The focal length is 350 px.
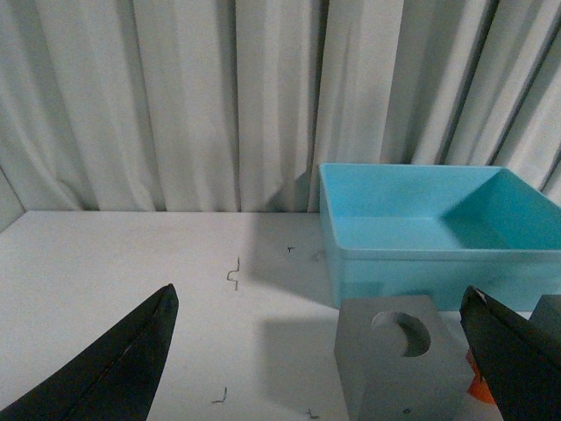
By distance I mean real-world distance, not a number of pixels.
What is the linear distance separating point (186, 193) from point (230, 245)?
135mm

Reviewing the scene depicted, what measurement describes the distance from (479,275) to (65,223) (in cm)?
64.1

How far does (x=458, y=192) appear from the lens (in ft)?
1.971

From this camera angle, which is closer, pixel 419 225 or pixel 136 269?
pixel 136 269

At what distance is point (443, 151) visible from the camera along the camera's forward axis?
0.595 m

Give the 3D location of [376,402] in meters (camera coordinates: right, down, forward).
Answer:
(0.079, 0.153, 0.286)

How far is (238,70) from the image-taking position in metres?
0.489

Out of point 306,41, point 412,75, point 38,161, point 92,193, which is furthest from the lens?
point 92,193

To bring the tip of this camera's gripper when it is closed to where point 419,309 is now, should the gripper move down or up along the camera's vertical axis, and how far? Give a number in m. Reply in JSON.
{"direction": "down", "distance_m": 0.068}

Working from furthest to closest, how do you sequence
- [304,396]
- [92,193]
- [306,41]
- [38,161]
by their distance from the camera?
[92,193] > [38,161] > [306,41] > [304,396]

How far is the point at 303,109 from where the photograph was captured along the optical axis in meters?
0.528

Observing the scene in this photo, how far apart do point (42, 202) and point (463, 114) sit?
2.411 ft

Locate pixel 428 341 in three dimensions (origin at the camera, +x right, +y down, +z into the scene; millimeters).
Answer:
(130, 110, 304)

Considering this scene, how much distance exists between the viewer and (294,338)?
1.333 ft

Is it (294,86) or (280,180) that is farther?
(280,180)

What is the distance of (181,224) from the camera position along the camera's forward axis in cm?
60.3

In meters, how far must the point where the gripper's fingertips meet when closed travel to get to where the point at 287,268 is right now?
0.413

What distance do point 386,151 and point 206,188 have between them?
0.314m

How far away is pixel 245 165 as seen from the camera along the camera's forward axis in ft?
1.904

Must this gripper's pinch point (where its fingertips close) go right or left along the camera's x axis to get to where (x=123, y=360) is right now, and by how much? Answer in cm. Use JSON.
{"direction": "left", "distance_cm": 4.1}

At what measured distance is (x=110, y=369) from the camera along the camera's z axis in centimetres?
6.8

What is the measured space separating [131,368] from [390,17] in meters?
0.510

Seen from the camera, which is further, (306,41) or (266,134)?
(266,134)

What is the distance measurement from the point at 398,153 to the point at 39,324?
57.2 cm

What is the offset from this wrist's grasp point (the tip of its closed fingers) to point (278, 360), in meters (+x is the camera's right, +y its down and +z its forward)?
(-0.011, 0.136, 0.279)

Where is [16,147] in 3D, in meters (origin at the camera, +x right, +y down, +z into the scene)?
(-0.422, -0.109, 0.554)

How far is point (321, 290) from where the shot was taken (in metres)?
0.473
